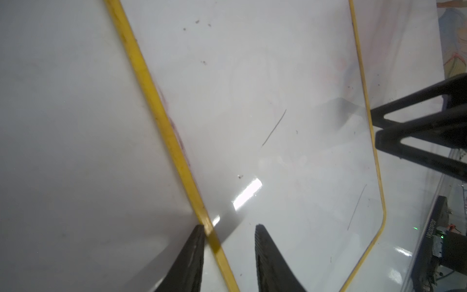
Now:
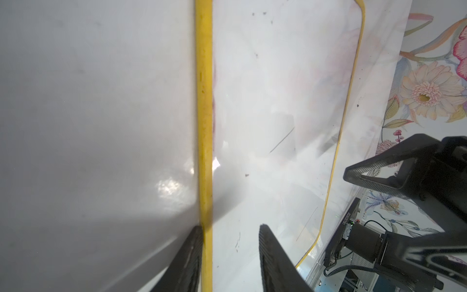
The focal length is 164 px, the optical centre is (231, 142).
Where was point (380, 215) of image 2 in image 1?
out of view
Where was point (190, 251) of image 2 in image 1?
on the gripper
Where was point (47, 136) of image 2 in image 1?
out of view
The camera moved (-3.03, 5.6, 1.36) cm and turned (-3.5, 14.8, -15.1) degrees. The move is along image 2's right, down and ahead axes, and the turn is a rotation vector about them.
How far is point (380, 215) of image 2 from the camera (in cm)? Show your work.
Same point in image 1: out of view, so can't triangulate
Depth ≈ 63.9 cm
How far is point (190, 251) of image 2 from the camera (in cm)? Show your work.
Same point in image 1: it moves with the camera, so can't triangulate
Depth ≈ 7.3 cm
